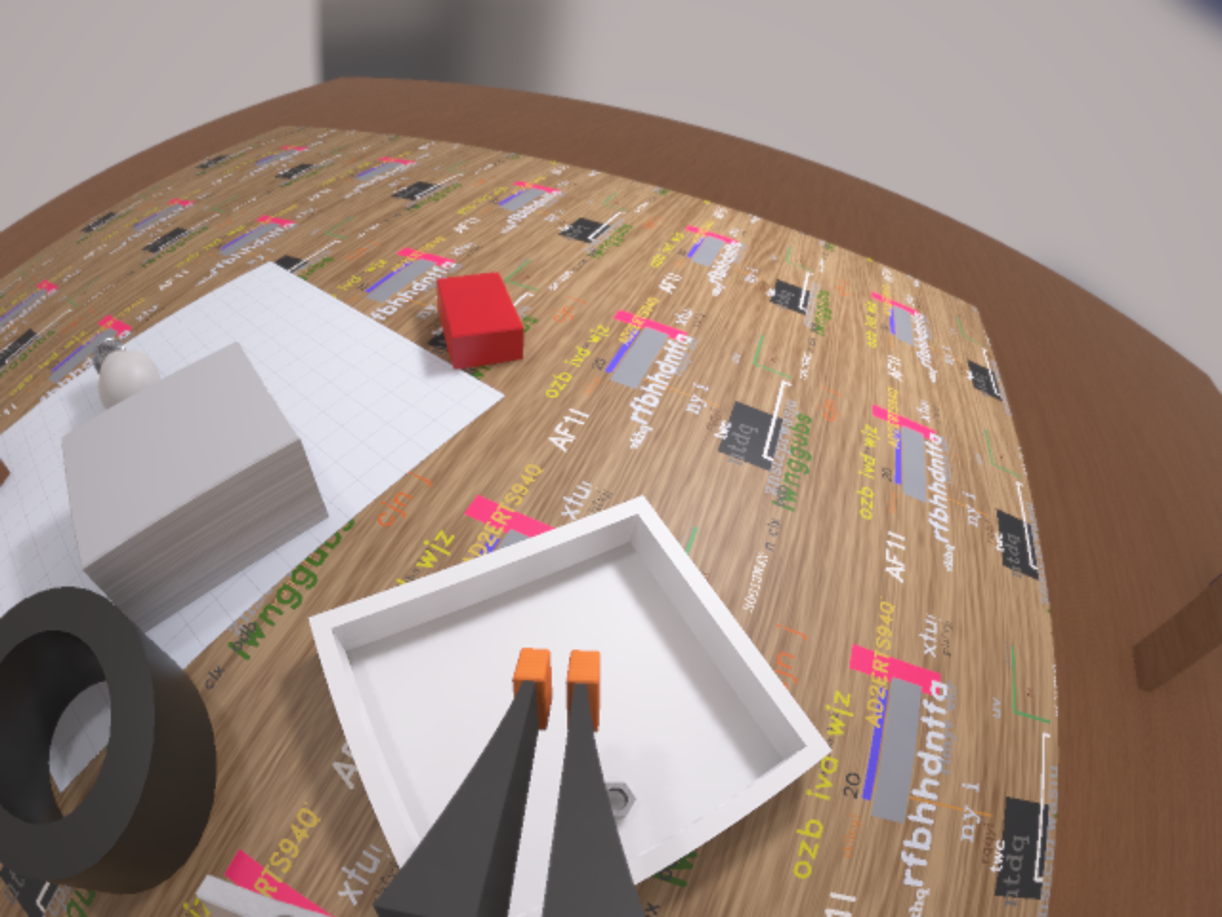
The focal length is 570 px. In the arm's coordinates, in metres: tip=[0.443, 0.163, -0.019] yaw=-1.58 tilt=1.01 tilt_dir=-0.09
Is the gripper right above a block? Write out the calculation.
Block: at (480, 319)
Spot straight below the gripper: (551, 729)
Error right in the image ≈ -0.066 m
Error up in the image ≈ 0.223 m
Image right, in the arm's axes = (cos(yaw), sin(yaw)) = (cos(-1.58), sin(-1.58)) = (-0.009, -1.000)
Image up, in the arm's axes = (-sin(yaw), cos(yaw)) = (1.000, -0.009)
Move = error right · image right + error up · image up = -0.066 · (-0.009, -1.000) + 0.223 · (1.000, -0.009) = (0.224, 0.064) m
Goal = tip + move = (0.443, 0.163) + (0.224, 0.064) = (0.667, 0.227) m
Length of the move = √(0.224² + 0.064²) = 0.233 m
Lined up (within 0.02 m)? 0.233 ≥ 0.02, so no
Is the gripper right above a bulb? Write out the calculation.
Bulb: at (121, 371)
Spot straight below the gripper: (551, 729)
Error right in the image ≈ -0.272 m
Error up in the image ≈ 0.134 m
Image right, in the arm's axes = (cos(yaw), sin(yaw)) = (cos(-1.58), sin(-1.58)) = (-0.009, -1.000)
Image up, in the arm's axes = (-sin(yaw), cos(yaw)) = (1.000, -0.009)
Move = error right · image right + error up · image up = -0.272 · (-0.009, -1.000) + 0.134 · (1.000, -0.009) = (0.136, 0.271) m
Goal = tip + move = (0.443, 0.163) + (0.136, 0.271) = (0.579, 0.434) m
Length of the move = √(0.136² + 0.271²) = 0.303 m
Lined up (within 0.02 m)? 0.303 ≥ 0.02, so no
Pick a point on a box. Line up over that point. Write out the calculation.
Box: at (186, 486)
Spot straight below the gripper: (551, 729)
Error right in the image ≈ -0.157 m
Error up in the image ≈ 0.053 m
Image right, in the arm's axes = (cos(yaw), sin(yaw)) = (cos(-1.58), sin(-1.58)) = (-0.009, -1.000)
Image up, in the arm's axes = (-sin(yaw), cos(yaw)) = (1.000, -0.009)
Move = error right · image right + error up · image up = -0.157 · (-0.009, -1.000) + 0.053 · (1.000, -0.009) = (0.054, 0.157) m
Goal = tip + move = (0.443, 0.163) + (0.054, 0.157) = (0.497, 0.320) m
Length of the move = √(0.054² + 0.157²) = 0.166 m
Lined up to begin with (within 0.02 m)? 0.166 ≥ 0.02, so no
